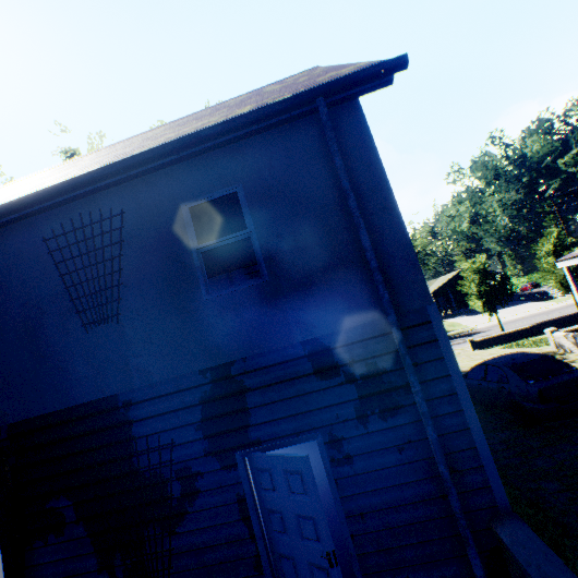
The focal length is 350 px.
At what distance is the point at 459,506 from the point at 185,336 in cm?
418

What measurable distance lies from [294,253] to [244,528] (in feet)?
12.7

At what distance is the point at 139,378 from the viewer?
5.25 metres

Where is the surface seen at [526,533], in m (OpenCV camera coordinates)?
(2.62, 2.71, 4.14)

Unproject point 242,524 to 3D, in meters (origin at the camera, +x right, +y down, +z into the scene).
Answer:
(-0.65, 3.21, 4.89)

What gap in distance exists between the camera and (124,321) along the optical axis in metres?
5.36

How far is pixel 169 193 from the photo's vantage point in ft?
17.9

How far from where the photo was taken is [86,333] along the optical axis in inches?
213

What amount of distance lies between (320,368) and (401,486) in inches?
70.6

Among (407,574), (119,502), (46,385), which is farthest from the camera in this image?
(46,385)

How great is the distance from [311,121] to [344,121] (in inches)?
19.5

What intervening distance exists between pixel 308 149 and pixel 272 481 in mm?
4721

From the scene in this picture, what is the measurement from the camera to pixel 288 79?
10.5m

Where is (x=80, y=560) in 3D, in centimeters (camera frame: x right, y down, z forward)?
(-306, 394, 510)

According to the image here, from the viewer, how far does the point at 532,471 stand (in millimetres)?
7827

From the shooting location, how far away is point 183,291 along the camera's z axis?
5288 mm

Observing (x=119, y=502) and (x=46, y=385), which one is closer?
(x=119, y=502)

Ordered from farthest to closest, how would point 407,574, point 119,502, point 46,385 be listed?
point 46,385, point 119,502, point 407,574

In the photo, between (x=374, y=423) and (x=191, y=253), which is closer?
(x=374, y=423)

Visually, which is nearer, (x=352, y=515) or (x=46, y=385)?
(x=352, y=515)

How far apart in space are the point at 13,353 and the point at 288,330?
455 centimetres

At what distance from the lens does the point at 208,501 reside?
4.97 meters

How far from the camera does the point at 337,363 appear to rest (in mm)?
4936
